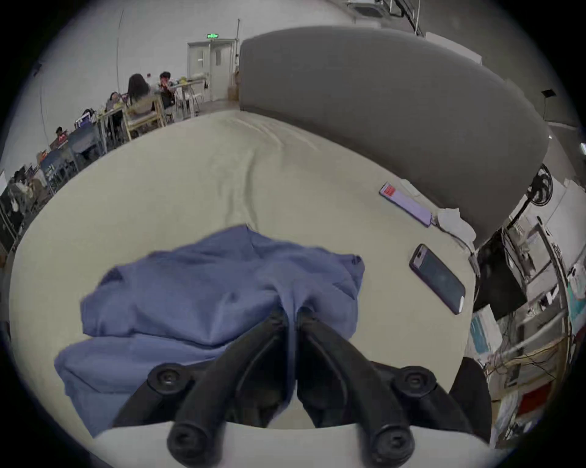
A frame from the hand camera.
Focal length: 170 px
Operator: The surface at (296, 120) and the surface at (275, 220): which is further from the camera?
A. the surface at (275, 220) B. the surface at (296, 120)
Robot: B
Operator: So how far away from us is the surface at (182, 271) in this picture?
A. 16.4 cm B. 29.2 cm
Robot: A
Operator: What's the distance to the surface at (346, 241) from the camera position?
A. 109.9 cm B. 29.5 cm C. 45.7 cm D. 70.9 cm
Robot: B
